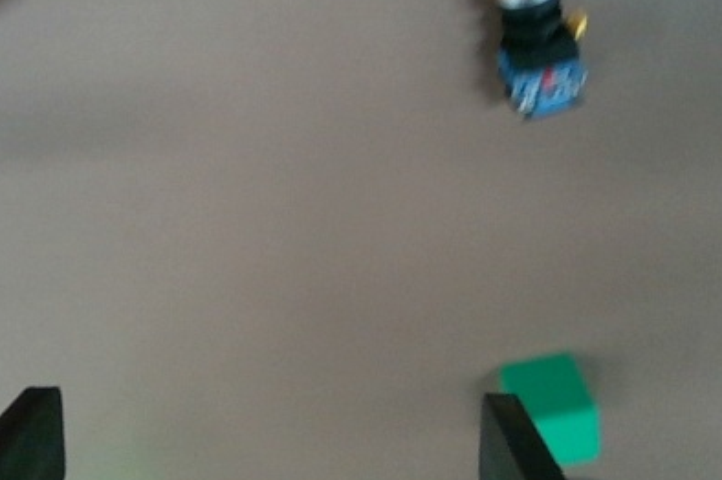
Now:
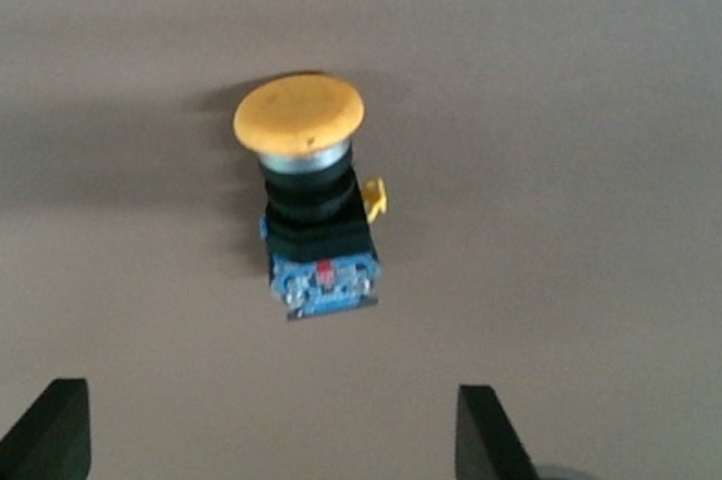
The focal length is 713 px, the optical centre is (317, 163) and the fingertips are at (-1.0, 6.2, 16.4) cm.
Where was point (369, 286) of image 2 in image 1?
[578, 91]
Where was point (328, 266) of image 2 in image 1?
[550, 76]
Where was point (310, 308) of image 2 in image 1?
[538, 111]
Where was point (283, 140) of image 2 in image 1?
out of view
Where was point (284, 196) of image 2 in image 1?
[517, 26]
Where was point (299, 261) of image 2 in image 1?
[529, 74]
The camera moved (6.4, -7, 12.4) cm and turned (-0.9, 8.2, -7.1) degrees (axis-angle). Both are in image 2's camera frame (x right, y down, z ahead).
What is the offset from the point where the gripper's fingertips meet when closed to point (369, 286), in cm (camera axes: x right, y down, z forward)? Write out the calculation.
In image 1: (578, 91)
Lens distortion: small
Without the rotation = (578, 91) rotated by (0.9, -8.2, 7.1) degrees = (475, 108)
Shift in y = 108 - 286 = -178 px
Pixels from centre = 108 - 163 = -55 px
Depth = (focal length · move down - pixels from centre · move ahead) / shift = (713 · (-7) - (-55) · 12.4) / (-178) = (-4991 - (-682)) / (-178) = -4309 / (-178) = 24.2 cm
Right of the camera = (x - centre x) · depth / focal length = (369 - 317) · 24.2 / 713 = 1.8 cm
Down from the camera = (y - centre y) · depth / focal length = (286 - 163) · 24.2 / 713 = 4.2 cm
From the fingertips = (right, down, depth) - fingertips = (1.8, 4.2, 24.2) - (-1.0, 6.2, 16.4) = (2.8, -2.0, 7.8) cm
If I closed now, would that point be between the fingertips? no
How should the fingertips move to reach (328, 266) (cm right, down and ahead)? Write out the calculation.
In image 1: (550, 76)
Lens distortion: small
Without the rotation = (550, 76) rotated by (0.9, -8.2, 7.1) degrees = (451, 90)
Shift in y = 90 - 266 = -176 px
Pixels from centre = 90 - 163 = -73 px
Depth = (focal length · move down - pixels from centre · move ahead) / shift = (713 · (-7) - (-73) · 12.4) / (-176) = (-4991 - (-905.2)) / (-176) = -4085.8 / (-176) = 23.2 cm
Right of the camera = (x - centre x) · depth / focal length = (328 - 317) · 23.2 / 713 = 0.4 cm
Down from the camera = (y - centre y) · depth / focal length = (266 - 163) · 23.2 / 713 = 3.4 cm
From the fingertips = (right, down, depth) - fingertips = (0.4, 3.4, 23.2) - (-1.0, 6.2, 16.4) = (1.4, -2.8, 6.8) cm
If I closed now, would that point be between the fingertips? no
